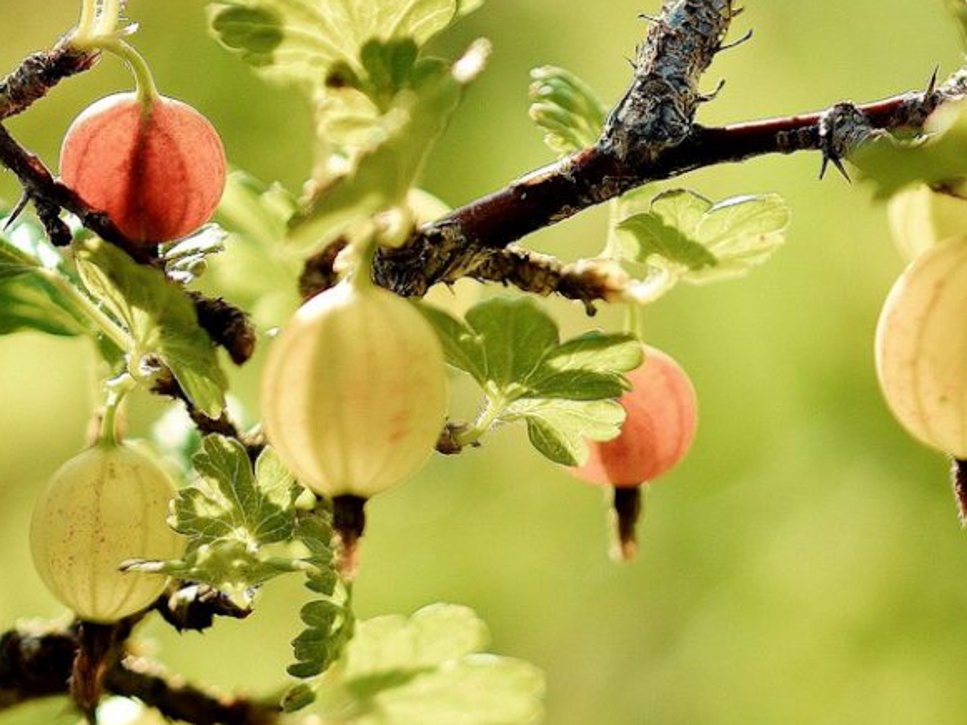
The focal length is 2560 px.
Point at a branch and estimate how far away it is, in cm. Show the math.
Location: (624, 175)
Edges: (313, 261), (962, 83)
Size in pixels = sqrt((962 - 313)^2 + (261 - 83)^2) = 673 px
Physical size: about 5.8 cm
Depth = focal length * physical size / size in pixels = 2560 * 5.8 / 673 = 22.1 cm
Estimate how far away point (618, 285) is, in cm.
24.2
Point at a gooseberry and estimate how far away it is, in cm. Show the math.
Location: (355, 399)
Edges: (343, 567), (363, 280)
Size in pixels = sqrt((363 - 343)^2 + (567 - 280)^2) = 288 px
Physical size: about 2.2 cm
Depth = focal length * physical size / size in pixels = 2560 * 2.2 / 288 = 19.6 cm
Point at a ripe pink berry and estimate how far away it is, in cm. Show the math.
Location: (147, 165)
Edges: (65, 133), (222, 200)
Size in pixels = sqrt((222 - 65)^2 + (200 - 133)^2) = 171 px
Physical size: about 1.5 cm
Depth = focal length * physical size / size in pixels = 2560 * 1.5 / 171 = 22.5 cm
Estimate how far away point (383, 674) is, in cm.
27.7
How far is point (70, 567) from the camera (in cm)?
22.6
